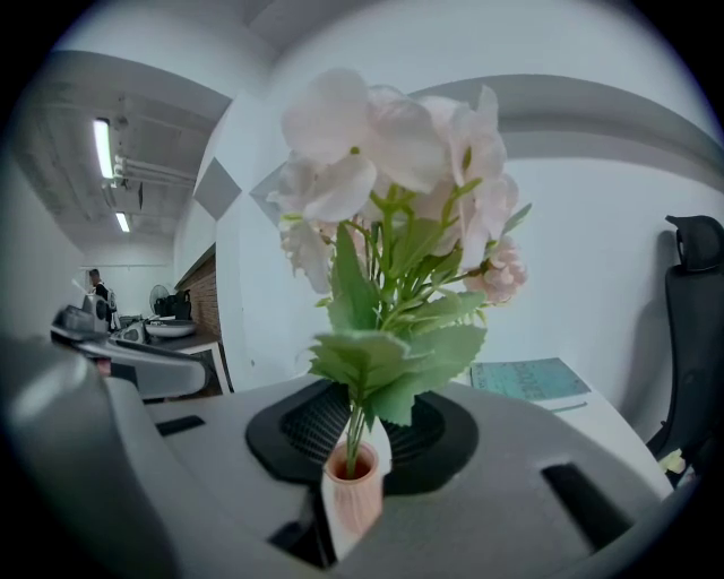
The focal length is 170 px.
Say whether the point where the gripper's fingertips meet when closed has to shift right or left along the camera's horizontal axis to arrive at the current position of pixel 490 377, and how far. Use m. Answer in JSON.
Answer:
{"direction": "right", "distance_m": 0.301}

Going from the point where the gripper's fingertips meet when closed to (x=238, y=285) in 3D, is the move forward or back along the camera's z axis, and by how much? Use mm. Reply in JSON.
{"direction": "forward", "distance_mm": 497}

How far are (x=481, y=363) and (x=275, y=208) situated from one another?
1005mm

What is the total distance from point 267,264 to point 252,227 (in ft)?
0.559

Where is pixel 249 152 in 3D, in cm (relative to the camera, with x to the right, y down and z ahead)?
(-53.7, -63.4, 59.0)

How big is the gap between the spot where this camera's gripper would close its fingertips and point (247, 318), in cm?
67.2

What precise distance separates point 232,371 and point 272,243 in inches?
28.60

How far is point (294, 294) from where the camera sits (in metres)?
0.704

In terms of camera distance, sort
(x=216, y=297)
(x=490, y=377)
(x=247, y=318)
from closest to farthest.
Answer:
(x=490, y=377) < (x=247, y=318) < (x=216, y=297)

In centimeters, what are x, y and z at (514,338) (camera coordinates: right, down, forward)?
(38.3, 13.3, 34.0)

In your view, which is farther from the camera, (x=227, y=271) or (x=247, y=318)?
(x=227, y=271)

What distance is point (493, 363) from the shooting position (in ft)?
1.172

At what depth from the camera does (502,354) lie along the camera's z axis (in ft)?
1.160

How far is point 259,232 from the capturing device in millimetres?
662

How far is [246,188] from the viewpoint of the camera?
1.965 ft

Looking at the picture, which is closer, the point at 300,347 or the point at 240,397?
the point at 240,397

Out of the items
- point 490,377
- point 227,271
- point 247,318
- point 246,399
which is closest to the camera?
point 246,399

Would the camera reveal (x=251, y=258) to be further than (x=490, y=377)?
Yes

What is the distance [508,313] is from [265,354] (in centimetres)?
85.9

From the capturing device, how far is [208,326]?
1.573 meters

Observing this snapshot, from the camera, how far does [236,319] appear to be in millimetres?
628

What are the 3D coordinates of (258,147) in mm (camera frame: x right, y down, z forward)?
(-478, -634, 577)

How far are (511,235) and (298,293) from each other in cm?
75.0

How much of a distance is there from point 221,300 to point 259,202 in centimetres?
53.1

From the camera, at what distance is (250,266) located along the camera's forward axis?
2.047 ft

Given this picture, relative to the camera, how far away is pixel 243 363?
0.634 m

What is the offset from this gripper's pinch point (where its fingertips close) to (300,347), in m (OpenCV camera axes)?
(-0.272, 0.219, 0.600)
